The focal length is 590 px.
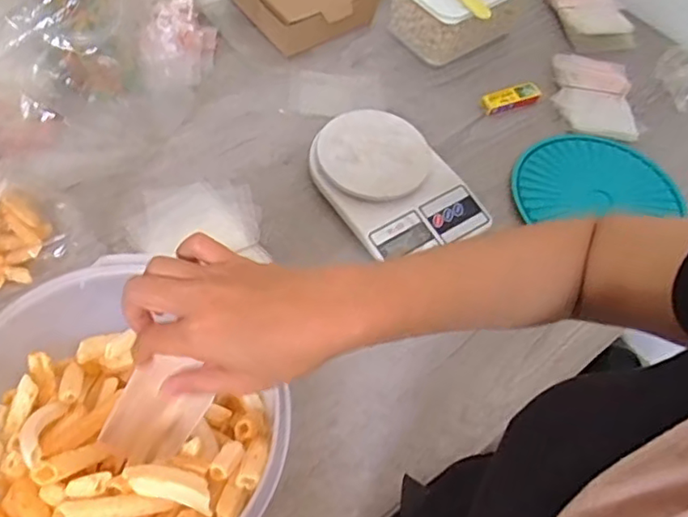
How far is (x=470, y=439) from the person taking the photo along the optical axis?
0.581 metres

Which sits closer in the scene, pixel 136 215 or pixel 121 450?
pixel 121 450

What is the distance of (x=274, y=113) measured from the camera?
30.42 inches

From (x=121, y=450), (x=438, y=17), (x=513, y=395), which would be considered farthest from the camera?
(x=438, y=17)

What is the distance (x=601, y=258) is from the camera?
354mm

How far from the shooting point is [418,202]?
70.0cm

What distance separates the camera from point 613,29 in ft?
3.186

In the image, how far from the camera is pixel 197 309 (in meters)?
0.312

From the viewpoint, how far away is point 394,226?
26.64 inches

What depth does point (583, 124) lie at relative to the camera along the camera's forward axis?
2.828ft

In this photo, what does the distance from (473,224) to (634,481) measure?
1.612 feet

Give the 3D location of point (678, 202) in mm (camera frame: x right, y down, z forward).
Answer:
(434, -74, 788)

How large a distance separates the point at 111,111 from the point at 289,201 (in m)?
0.230

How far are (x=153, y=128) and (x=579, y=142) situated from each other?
567 millimetres

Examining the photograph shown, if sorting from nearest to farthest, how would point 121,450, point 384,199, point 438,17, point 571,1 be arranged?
point 121,450 → point 384,199 → point 438,17 → point 571,1

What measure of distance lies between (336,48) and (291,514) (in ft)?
2.117

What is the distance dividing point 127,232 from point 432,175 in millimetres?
365

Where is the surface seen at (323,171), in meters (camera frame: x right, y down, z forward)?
(-0.025, -0.104, 0.696)

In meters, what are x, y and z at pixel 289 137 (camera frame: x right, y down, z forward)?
(-0.072, -0.159, 0.761)

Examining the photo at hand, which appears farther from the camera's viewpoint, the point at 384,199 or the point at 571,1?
the point at 571,1

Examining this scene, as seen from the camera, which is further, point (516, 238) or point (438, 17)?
point (438, 17)

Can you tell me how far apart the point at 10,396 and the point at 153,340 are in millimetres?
164

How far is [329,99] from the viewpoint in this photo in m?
0.802
